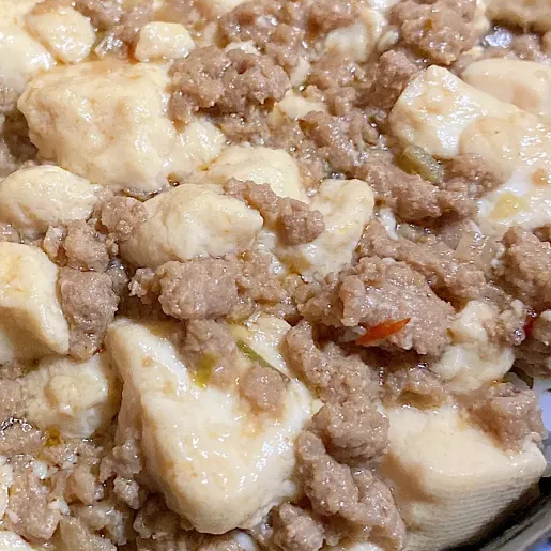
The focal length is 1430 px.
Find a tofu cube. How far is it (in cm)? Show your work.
Location: (205, 433)
Edges: (109, 328), (272, 506)
Size in pixels = sqrt((272 - 109)^2 + (506 - 328)^2) = 241 px
Actual size: about 3.2 cm
Depth = focal length * actual size / size in pixels = 1430 * 3.2 / 241 = 19.0 cm
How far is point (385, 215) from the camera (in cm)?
21.2
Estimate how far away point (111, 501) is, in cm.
19.8
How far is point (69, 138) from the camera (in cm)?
21.2
